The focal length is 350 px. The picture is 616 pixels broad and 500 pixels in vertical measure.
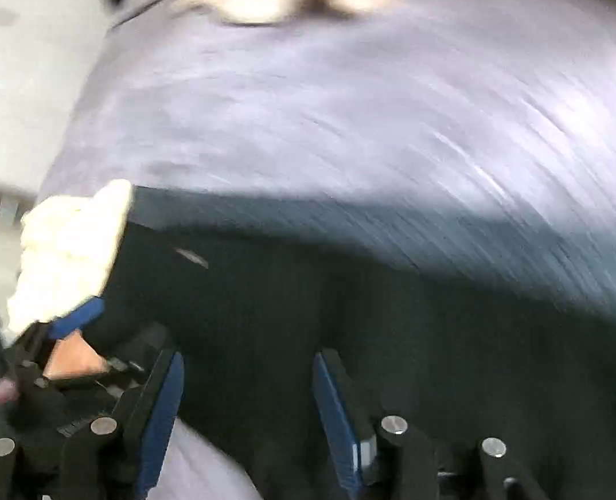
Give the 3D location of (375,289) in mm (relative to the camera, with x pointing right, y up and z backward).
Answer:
(40, -23, -205)

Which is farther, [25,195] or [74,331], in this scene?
[25,195]

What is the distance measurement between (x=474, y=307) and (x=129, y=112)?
552 millimetres

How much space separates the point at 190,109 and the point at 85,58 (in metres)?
1.545

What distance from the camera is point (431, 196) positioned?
0.203m

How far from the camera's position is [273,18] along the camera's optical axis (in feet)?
1.081

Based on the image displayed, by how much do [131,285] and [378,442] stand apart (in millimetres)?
344

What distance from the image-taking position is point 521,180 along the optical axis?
0.567 ft

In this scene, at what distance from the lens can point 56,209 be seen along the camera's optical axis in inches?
21.29

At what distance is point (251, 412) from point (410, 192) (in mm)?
181

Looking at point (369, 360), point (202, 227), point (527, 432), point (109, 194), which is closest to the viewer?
point (527, 432)

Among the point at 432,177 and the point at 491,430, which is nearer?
the point at 491,430

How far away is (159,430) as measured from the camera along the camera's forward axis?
73 millimetres

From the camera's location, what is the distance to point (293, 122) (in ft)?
0.910

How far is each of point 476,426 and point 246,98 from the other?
325 millimetres

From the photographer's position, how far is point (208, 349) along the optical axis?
0.262 metres

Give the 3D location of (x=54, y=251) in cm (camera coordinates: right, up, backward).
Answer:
(-44.4, 0.3, -50.8)

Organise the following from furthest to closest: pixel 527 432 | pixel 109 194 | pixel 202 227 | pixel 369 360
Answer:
pixel 109 194
pixel 202 227
pixel 369 360
pixel 527 432

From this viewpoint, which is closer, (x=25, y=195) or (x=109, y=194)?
(x=109, y=194)

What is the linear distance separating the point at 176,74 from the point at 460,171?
0.411m

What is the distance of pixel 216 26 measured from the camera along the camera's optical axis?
0.405 m

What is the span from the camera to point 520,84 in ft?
0.588

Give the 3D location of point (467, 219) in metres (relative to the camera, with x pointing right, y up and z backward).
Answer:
(0.091, 0.018, -0.186)
